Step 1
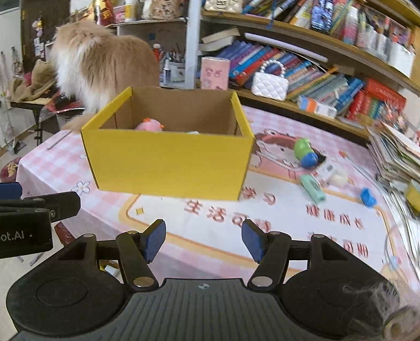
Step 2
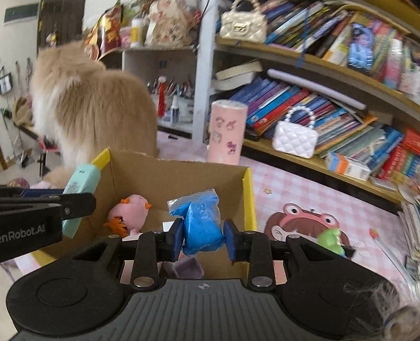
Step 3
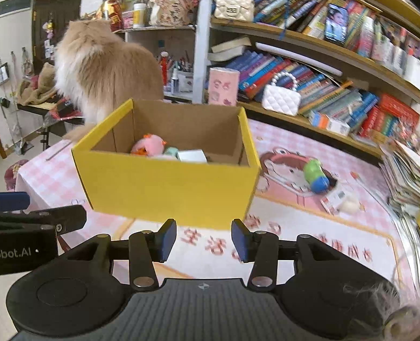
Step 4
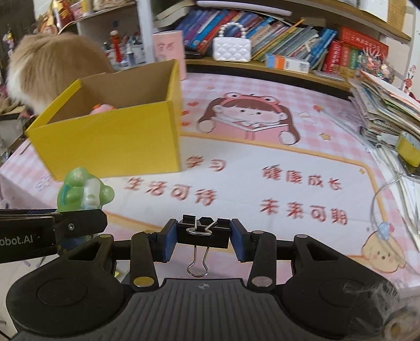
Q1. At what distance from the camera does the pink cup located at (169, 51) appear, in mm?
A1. 513 millimetres.

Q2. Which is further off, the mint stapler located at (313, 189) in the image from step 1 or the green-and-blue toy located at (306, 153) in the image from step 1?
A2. The green-and-blue toy.

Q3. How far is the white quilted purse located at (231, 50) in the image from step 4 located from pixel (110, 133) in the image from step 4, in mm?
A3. 535 millimetres.

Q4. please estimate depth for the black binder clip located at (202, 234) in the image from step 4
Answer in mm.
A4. 129 millimetres.

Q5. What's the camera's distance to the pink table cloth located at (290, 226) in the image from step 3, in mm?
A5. 315 millimetres.

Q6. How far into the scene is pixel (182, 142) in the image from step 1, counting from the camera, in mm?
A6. 257 millimetres.

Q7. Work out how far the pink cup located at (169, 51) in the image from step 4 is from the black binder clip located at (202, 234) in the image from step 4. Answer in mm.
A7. 563 millimetres.

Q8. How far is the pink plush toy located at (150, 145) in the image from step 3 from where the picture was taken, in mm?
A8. 382 millimetres.

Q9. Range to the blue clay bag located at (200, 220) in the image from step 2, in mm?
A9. 131 millimetres.

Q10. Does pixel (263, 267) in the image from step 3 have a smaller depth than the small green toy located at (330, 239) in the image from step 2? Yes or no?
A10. Yes.

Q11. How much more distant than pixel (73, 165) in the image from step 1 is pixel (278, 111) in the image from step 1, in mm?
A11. 350 millimetres.

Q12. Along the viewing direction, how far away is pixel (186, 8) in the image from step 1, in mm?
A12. 625 millimetres.

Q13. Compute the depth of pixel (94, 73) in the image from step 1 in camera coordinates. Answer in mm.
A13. 404 millimetres.

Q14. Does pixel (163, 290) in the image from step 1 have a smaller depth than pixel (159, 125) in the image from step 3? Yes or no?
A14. Yes.

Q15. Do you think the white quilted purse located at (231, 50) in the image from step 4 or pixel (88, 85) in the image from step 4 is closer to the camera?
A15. Pixel (88, 85) in the image from step 4.

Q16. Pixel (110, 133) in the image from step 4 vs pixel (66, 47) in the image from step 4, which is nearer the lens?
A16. Pixel (110, 133) in the image from step 4.

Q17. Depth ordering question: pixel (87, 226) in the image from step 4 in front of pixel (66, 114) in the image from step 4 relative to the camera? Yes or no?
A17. Yes.

